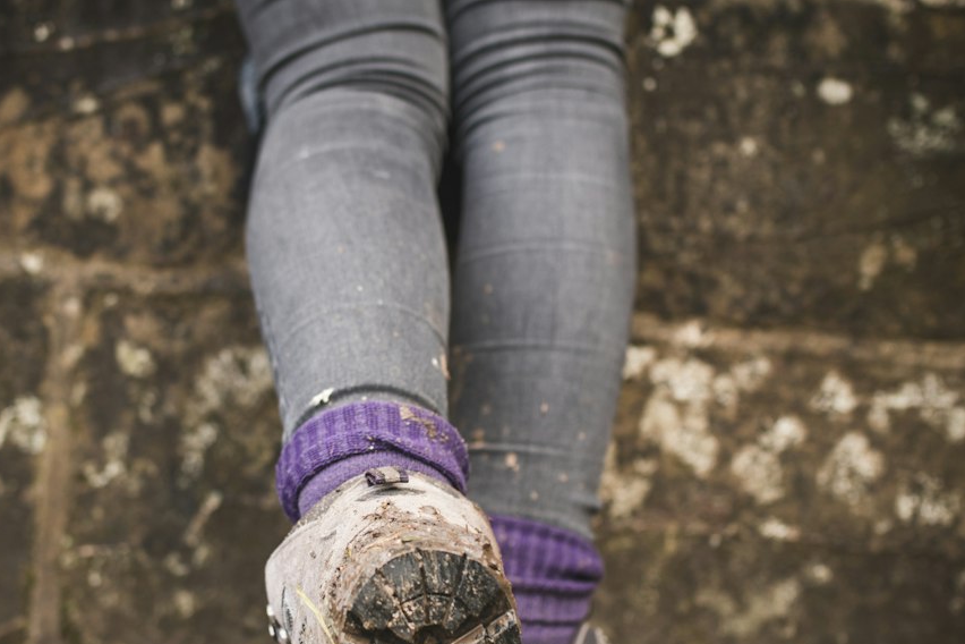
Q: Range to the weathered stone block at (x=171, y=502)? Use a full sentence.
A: The weathered stone block at (x=171, y=502) lies at roughly 1191 mm from the camera.
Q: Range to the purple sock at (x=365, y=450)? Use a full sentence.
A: The purple sock at (x=365, y=450) lies at roughly 750 mm from the camera.
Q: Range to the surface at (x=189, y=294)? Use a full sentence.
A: The surface at (x=189, y=294) lies at roughly 1160 mm from the camera.
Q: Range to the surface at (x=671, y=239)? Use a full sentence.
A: The surface at (x=671, y=239) lies at roughly 1149 mm from the camera.
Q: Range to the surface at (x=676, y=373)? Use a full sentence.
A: The surface at (x=676, y=373) lies at roughly 1157 mm from the camera.
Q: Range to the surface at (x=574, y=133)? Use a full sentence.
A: The surface at (x=574, y=133) lies at roughly 911 mm from the camera.
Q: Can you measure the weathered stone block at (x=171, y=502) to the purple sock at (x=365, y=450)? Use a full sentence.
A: The straight-line distance between the weathered stone block at (x=171, y=502) and the purple sock at (x=365, y=450) is 470 mm.
